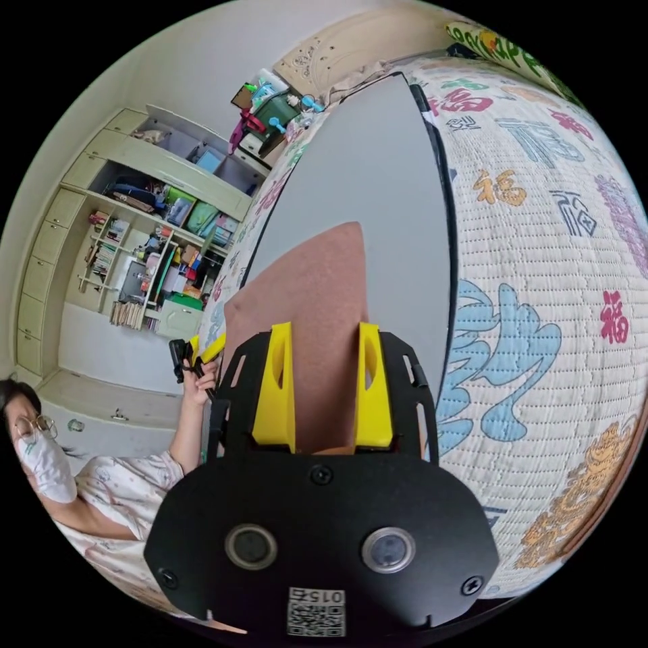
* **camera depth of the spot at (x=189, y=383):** 43.7 centimetres
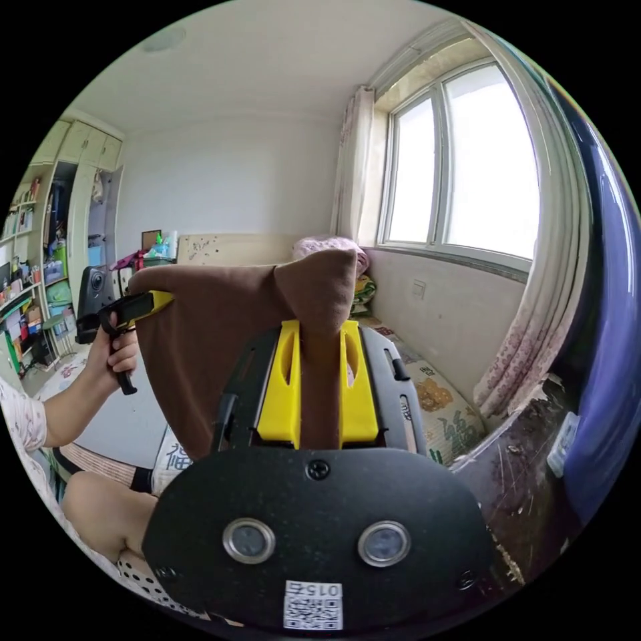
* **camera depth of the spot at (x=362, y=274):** 185.6 centimetres
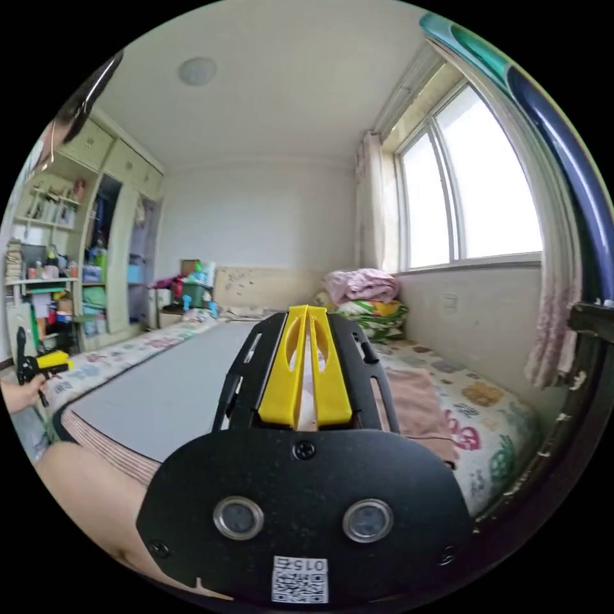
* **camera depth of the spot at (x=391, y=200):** 203.9 centimetres
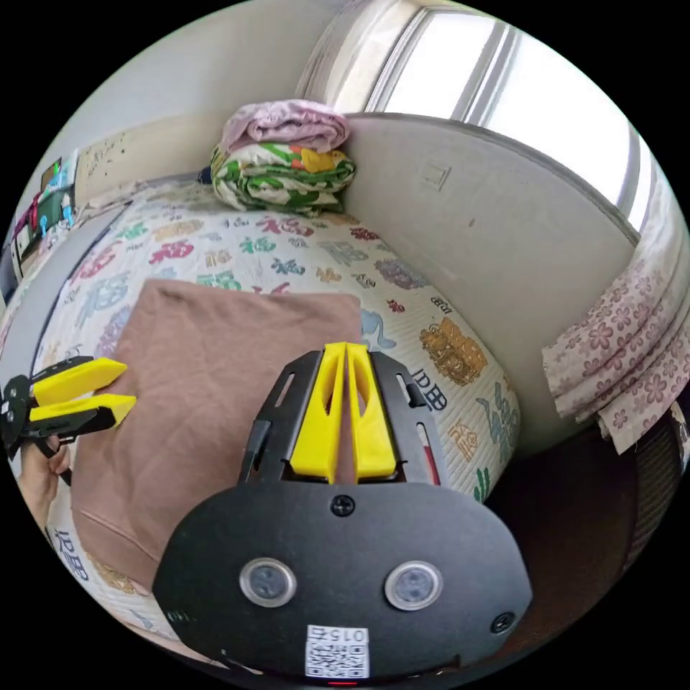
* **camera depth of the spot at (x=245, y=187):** 69.3 centimetres
